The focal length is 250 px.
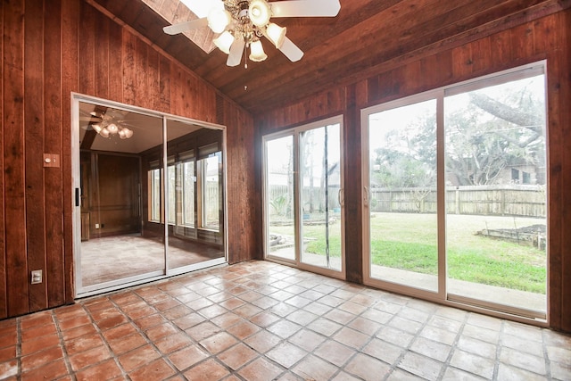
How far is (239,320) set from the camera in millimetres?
2244

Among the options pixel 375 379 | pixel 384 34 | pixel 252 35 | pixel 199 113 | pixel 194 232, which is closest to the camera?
pixel 375 379

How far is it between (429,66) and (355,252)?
225 cm

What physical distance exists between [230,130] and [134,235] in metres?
4.05

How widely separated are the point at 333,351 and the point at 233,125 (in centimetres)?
350

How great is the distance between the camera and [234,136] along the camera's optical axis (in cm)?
419

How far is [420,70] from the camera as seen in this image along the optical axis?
8.61 feet

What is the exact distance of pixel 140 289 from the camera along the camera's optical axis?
3.03m

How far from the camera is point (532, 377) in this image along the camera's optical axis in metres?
1.51

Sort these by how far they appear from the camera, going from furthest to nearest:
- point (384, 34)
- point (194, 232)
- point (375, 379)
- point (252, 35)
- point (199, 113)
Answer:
point (194, 232) > point (199, 113) > point (384, 34) > point (252, 35) > point (375, 379)

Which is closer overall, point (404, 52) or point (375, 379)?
point (375, 379)

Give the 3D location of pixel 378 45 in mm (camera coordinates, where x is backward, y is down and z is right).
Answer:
(-2553, -1504, 964)

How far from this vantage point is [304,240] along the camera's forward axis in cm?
383

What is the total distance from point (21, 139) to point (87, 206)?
2000 millimetres

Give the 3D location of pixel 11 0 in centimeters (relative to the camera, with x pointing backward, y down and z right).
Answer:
(-236, -182, -263)

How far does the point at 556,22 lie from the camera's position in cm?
196

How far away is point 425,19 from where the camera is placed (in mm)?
2188

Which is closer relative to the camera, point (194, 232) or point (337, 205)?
point (337, 205)

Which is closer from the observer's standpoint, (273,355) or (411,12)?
(273,355)

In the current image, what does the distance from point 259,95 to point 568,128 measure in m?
3.38

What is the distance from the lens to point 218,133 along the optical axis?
4160mm

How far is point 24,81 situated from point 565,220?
4973mm

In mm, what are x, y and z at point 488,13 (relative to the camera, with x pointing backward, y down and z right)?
(-2062, -1476, 1696)
